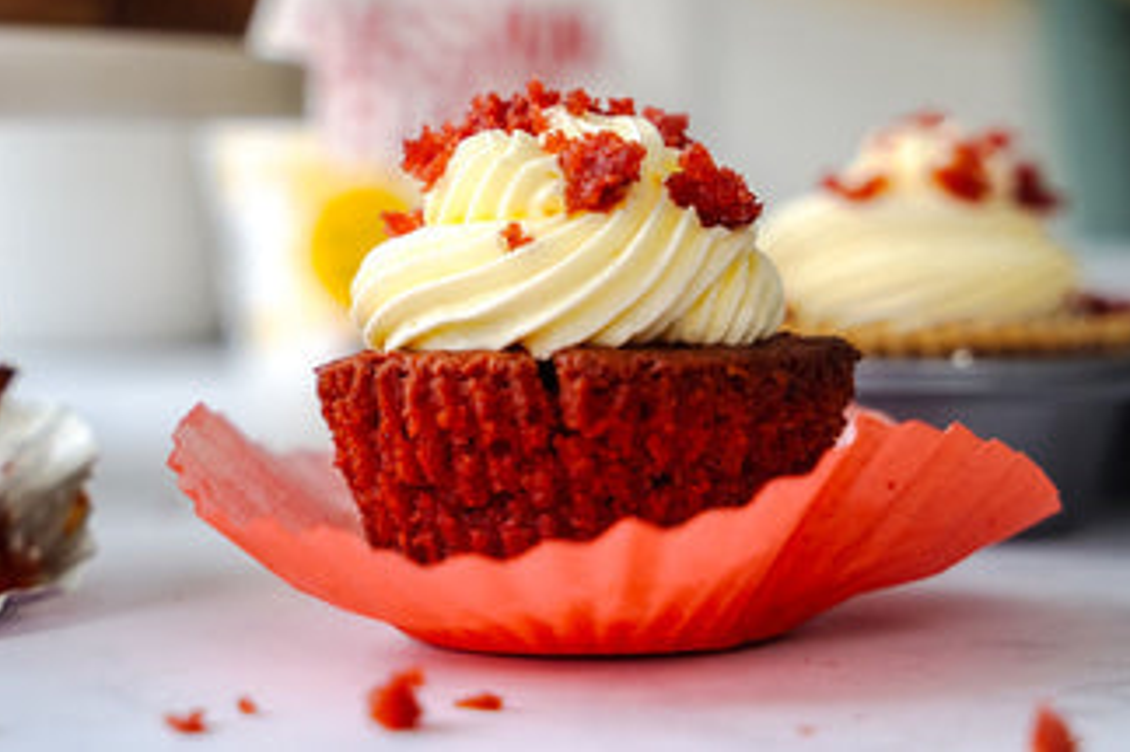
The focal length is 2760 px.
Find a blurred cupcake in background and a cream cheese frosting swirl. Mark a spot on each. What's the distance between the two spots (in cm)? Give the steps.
Blurred cupcake in background: pixel (939, 253), depth ≈ 45.7 cm
Cream cheese frosting swirl: pixel (565, 253), depth ≈ 34.5 cm
Difference in the image plane ≈ 6.2 cm
Depth difference = 45.7 - 34.5 = 11.2 cm
Distance = √(difference in the image plane² + depth difference²) = √(6.2² + 11.2²) = 12.8 cm
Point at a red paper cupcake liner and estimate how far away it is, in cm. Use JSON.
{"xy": [634, 561], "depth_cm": 32.5}
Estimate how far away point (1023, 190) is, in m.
0.480
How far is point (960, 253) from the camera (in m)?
0.457
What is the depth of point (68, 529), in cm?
39.7
